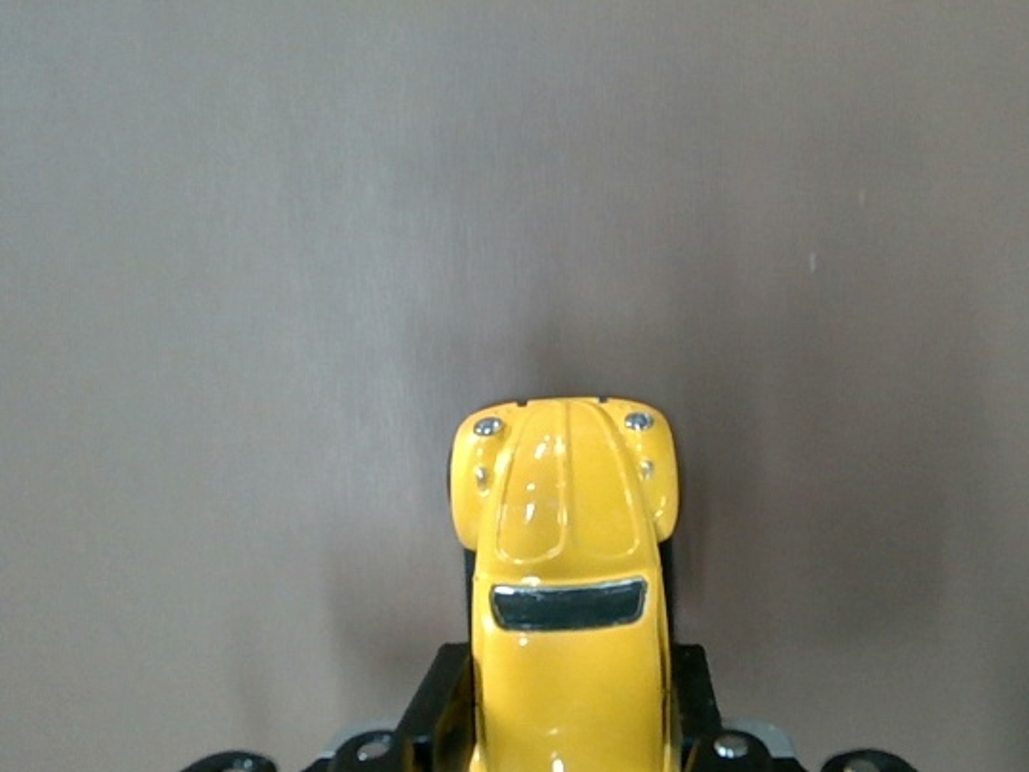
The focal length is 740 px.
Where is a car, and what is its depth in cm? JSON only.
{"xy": [562, 482], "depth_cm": 14.7}
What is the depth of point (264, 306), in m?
0.160
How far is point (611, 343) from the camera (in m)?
0.166
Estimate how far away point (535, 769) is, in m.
0.140
